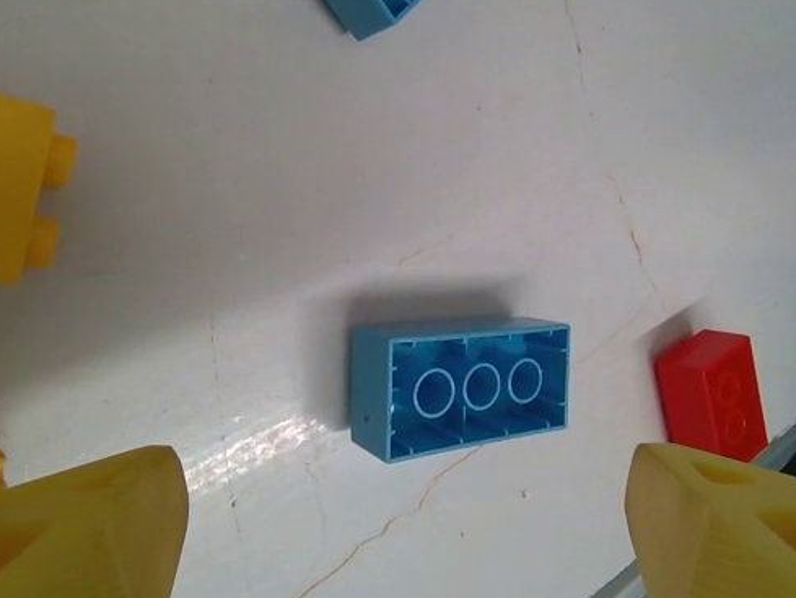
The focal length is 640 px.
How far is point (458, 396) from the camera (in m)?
0.175
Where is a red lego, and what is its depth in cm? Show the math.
Position in the image: (707, 375)
Edge pixels: (663, 406), (758, 390)
Size in pixels = sqrt((758 - 663)^2 + (406 - 390)^2) = 96 px
Real size: about 3.6 cm
Distance = focal length * real size / size in pixels = 640 * 3.6 / 96 = 24.0 cm
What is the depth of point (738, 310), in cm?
27.9
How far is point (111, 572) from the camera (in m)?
0.073
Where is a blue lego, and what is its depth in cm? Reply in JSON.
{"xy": [456, 383], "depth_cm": 17.5}
